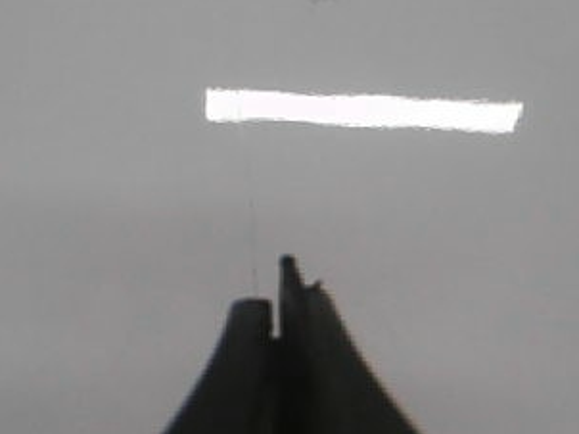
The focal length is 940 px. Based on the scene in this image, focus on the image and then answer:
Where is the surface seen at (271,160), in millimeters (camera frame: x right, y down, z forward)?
(-6, -19, 314)

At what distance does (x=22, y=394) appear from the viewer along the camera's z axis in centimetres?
31.8

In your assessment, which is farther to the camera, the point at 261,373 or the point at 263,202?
the point at 263,202

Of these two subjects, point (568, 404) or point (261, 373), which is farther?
point (568, 404)

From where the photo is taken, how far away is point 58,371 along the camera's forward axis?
0.32m

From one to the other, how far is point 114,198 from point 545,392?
0.15 metres

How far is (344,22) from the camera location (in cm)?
31.1

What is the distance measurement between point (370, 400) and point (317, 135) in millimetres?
228

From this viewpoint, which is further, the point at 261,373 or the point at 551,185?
the point at 551,185

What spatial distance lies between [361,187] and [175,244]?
2.54 inches

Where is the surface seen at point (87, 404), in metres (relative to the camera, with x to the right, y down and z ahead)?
(-0.067, 0.061, 0.319)

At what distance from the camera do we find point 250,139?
1.028ft

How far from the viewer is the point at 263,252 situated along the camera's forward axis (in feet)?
1.04

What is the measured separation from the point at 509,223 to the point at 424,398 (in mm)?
63

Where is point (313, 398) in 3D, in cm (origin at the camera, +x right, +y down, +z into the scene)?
(0.2, 1.7, 9.0)

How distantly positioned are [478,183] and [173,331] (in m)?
0.11

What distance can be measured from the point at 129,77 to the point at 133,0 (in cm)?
2.6

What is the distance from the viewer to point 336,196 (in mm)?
314

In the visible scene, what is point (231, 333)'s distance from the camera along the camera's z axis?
0.10 meters

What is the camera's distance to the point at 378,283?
31.6 cm

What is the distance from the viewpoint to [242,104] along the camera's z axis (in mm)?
313
